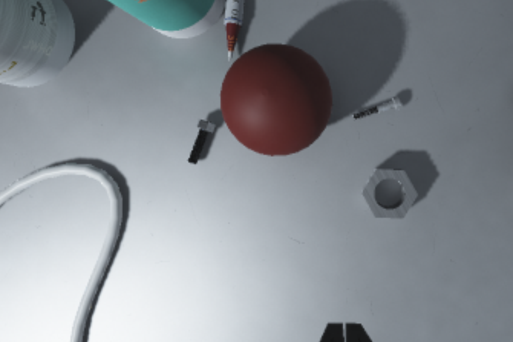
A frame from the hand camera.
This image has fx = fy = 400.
**The bolt at x=380, y=108 — how much sideways and how much up or down to line up? Use cm.**
3 cm to the right, 3 cm up

**The bolt at x=201, y=138, relative to the gripper: left side or right side?**
Left

**Which direction and how far sideways to align the fingertips with the ball at x=276, y=100? Use cm.**
3 cm to the left

**The gripper should point straight at the spot at x=147, y=140. How far must it move in each in-plane direction? Use cm.**
11 cm to the left, 1 cm up

